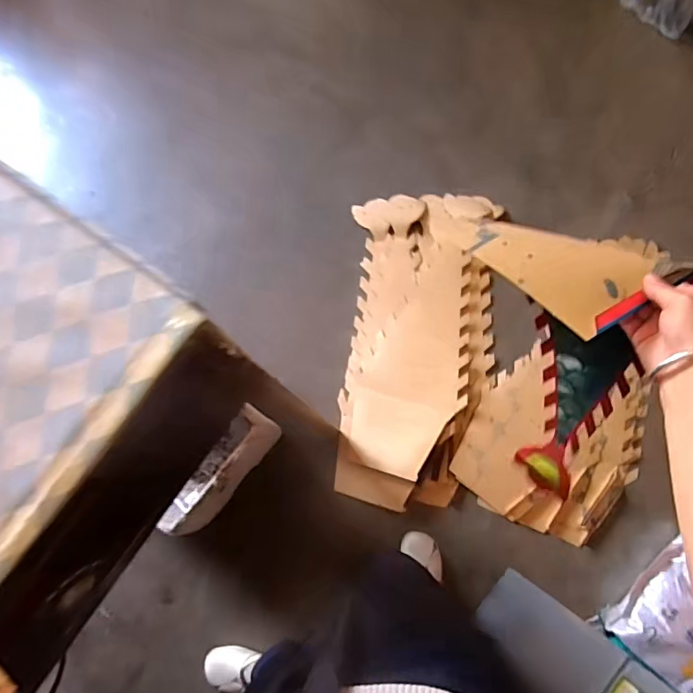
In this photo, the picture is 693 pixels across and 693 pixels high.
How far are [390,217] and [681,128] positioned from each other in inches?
31.19

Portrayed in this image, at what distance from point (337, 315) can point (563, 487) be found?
27.18 inches

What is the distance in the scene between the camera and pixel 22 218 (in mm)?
480

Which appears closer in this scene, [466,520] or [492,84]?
[466,520]

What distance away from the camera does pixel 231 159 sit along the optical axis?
1.548 metres

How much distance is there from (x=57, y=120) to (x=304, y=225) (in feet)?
2.491

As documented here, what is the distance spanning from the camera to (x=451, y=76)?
4.981ft

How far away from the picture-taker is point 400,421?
4.011ft

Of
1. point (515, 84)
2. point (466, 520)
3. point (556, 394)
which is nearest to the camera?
point (556, 394)

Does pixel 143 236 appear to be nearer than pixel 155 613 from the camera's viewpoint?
No

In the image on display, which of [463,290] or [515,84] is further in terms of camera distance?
[515,84]

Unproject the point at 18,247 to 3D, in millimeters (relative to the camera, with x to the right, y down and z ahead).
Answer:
(-273, -80, 481)

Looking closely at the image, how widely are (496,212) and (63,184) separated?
3.757ft

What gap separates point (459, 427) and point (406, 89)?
97.0cm

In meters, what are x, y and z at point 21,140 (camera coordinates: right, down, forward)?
(-0.827, -0.521, 1.502)

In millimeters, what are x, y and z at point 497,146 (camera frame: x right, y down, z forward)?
(422, -544, 1475)

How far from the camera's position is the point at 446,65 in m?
1.524

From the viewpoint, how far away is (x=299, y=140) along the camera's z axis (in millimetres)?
1549

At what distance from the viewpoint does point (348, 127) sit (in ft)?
5.047

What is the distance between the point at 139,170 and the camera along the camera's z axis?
1.561m

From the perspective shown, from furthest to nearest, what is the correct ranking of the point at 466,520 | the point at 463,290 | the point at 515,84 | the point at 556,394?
1. the point at 515,84
2. the point at 463,290
3. the point at 466,520
4. the point at 556,394

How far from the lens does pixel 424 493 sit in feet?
3.853

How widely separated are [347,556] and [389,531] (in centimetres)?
11.6
